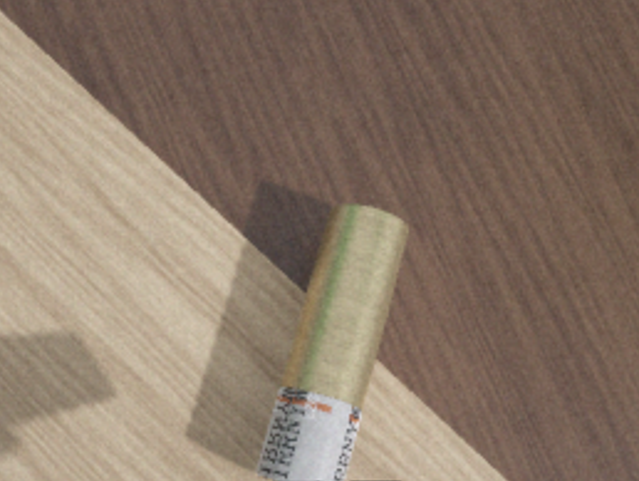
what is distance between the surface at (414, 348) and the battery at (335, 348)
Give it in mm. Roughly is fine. Between the surface at (414, 348) and the battery at (335, 348), the distance is 33 millimetres.
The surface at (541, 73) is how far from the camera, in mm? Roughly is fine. From the lens, the surface at (541, 73) is about 255 millimetres away.
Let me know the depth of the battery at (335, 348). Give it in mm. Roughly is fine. In this image, the depth of the battery at (335, 348) is roughly 204 millimetres.
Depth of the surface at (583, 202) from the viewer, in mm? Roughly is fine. The surface at (583, 202) has a depth from the camera of 246 millimetres.
